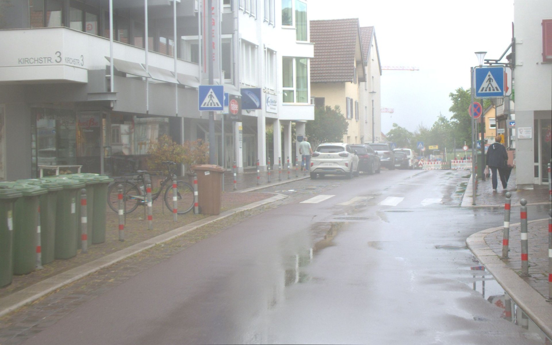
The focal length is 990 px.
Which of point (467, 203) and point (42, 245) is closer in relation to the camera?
point (42, 245)

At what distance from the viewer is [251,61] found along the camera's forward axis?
1902 inches

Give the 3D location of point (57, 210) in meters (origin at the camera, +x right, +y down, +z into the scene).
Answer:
(-2.74, 0.51, 12.46)

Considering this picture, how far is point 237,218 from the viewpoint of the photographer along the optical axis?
68.8ft

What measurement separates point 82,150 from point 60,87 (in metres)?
3.57

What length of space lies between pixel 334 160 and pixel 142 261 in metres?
28.4

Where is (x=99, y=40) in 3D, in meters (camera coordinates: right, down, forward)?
(-5.02, -3.67, 28.26)

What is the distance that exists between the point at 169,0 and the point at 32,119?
302 inches

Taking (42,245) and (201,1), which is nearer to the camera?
(42,245)

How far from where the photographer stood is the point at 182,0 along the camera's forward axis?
33.7 metres

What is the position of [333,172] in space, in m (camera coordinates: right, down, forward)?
(2.52, 0.13, 41.47)

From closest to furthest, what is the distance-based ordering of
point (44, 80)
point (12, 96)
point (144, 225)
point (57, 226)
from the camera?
point (57, 226) < point (144, 225) < point (44, 80) < point (12, 96)

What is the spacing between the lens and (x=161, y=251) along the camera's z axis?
14.7m

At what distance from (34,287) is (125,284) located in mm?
1028

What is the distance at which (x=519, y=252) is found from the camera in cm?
1339

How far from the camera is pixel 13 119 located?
28.5 meters

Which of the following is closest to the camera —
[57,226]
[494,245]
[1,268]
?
[1,268]

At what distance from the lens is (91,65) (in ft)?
91.1

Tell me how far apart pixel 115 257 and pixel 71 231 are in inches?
33.1

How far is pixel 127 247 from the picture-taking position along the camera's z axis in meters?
14.8

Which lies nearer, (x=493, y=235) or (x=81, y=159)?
(x=493, y=235)

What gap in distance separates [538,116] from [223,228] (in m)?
14.7

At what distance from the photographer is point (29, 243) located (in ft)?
37.2
